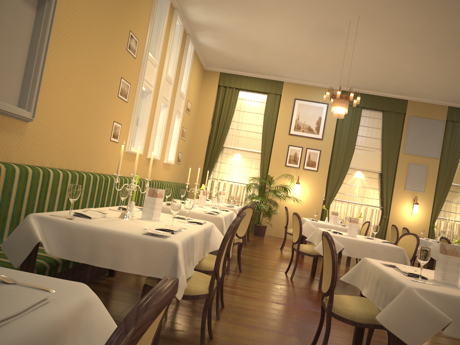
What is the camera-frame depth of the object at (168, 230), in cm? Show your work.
Opposite edges: (157, 227), (181, 231)
Real size parallel to the image plane ≈ 17.8 cm
Size in pixels = √((181 - 157)² + (231 - 227)²) = 24 px
Focal length ≈ 400 px
Distance = focal length · real size / size in pixels = 400 · 17.8 / 24 = 296.7 cm
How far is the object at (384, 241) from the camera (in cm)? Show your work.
Opposite edges: (378, 240), (392, 242)
Real size parallel to the image plane ≈ 21.3 cm
Size in pixels = √((392 - 378)² + (242 - 240)²) = 14 px
Distance = focal length · real size / size in pixels = 400 · 21.3 / 14 = 608.6 cm
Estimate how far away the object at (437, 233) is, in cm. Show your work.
Opposite edges: (435, 224), (437, 240)
Real size parallel to the image plane ≈ 36.9 cm
Size in pixels = √((437 - 435)² + (240 - 224)²) = 16 px
Distance = focal length · real size / size in pixels = 400 · 36.9 / 16 = 922.5 cm
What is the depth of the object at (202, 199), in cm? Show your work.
Opposite edges: (203, 189), (200, 207)
Real size parallel to the image plane ≈ 28.6 cm
Size in pixels = √((203 - 200)² + (207 - 189)²) = 18 px
Distance = focal length · real size / size in pixels = 400 · 28.6 / 18 = 635.6 cm
